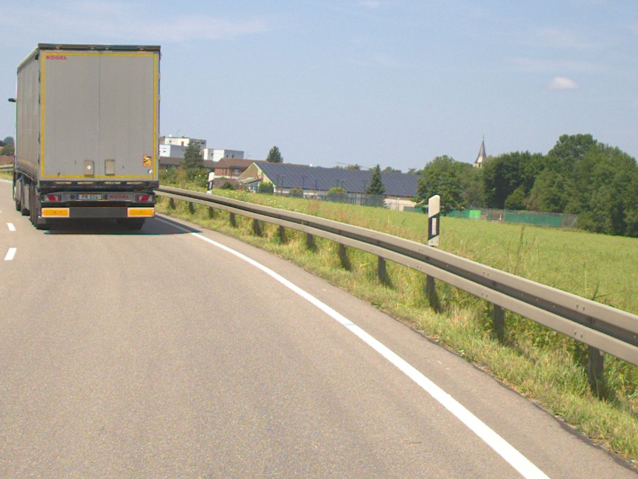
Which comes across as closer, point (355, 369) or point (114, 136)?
point (355, 369)

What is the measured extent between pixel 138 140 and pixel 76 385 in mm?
26661

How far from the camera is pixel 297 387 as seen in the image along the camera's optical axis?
1380cm

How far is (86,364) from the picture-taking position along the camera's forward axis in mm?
15186

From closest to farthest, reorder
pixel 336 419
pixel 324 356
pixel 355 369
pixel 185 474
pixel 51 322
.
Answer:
pixel 185 474, pixel 336 419, pixel 355 369, pixel 324 356, pixel 51 322

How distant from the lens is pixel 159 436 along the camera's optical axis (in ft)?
37.0

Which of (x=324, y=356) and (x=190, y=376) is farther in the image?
(x=324, y=356)

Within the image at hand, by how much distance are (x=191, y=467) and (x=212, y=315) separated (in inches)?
387

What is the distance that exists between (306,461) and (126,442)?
1.25 m

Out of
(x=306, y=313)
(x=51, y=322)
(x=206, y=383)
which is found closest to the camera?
(x=206, y=383)

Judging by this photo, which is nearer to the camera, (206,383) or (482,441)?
(482,441)

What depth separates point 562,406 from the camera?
1315cm

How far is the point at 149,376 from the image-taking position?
565 inches

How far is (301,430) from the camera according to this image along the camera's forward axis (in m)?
11.6

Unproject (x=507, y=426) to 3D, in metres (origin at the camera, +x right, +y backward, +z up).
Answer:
(1.12, -11.70, -1.10)

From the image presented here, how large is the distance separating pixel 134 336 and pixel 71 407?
5109 mm

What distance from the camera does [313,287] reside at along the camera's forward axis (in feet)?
80.1

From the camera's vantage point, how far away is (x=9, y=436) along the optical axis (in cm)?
1114

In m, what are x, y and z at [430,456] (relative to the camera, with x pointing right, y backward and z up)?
(0.59, -10.56, -1.15)

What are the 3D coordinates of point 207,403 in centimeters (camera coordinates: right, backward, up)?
(-73, -1277, -106)

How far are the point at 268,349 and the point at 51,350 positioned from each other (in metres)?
1.83

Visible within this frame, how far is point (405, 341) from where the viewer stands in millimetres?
17392

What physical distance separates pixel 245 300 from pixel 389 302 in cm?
164
